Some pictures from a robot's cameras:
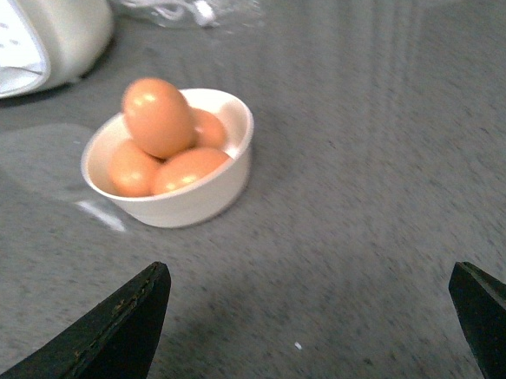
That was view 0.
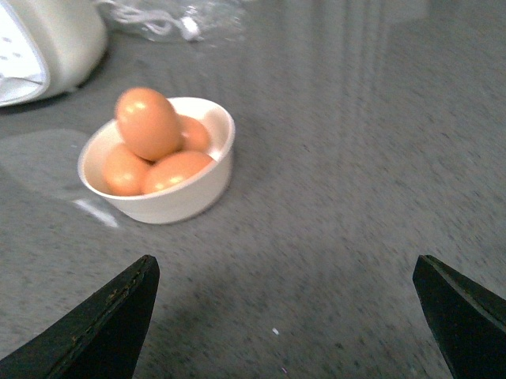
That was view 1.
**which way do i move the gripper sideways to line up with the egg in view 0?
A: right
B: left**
B

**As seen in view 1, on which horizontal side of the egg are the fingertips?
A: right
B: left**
A

